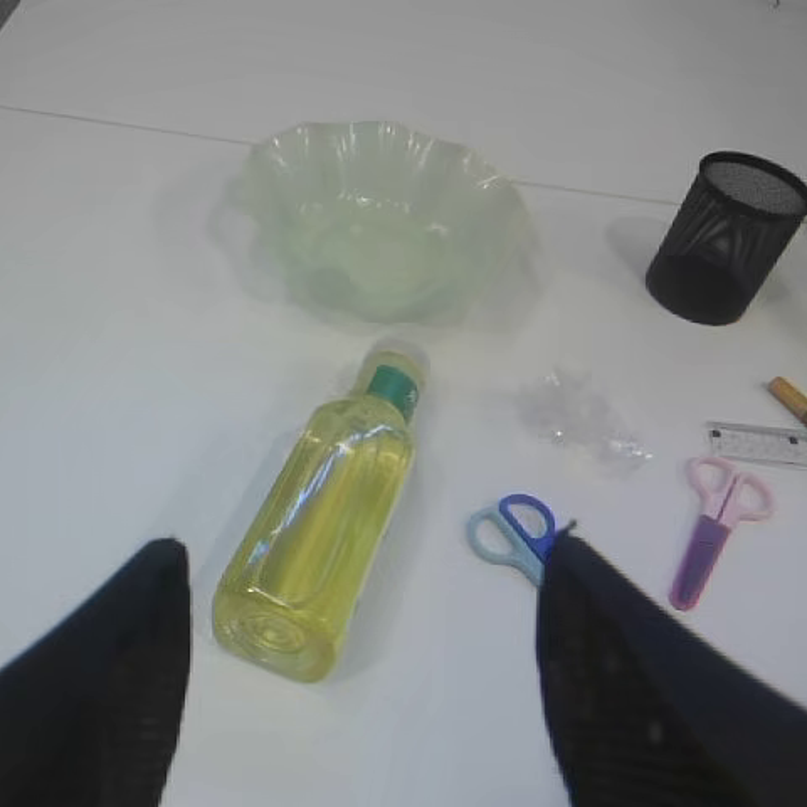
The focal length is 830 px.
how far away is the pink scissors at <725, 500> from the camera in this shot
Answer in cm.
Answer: Roughly 50.2cm.
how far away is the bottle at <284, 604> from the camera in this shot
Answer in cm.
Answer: Roughly 35.4cm.
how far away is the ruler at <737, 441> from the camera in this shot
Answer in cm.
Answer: Roughly 54.0cm.
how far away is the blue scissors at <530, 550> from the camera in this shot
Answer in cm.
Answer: Roughly 45.6cm.
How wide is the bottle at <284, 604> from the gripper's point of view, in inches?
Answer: Roughly 2.3in.
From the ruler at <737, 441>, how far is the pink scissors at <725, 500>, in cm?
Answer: Roughly 5.6cm.
